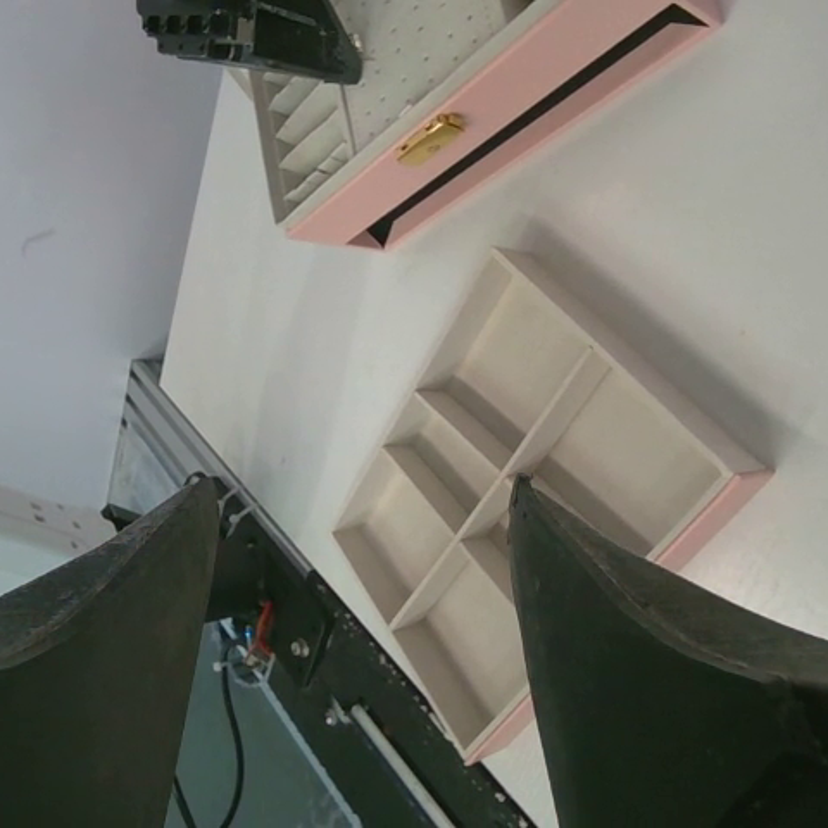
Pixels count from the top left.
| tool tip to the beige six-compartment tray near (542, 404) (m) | 0.251 |
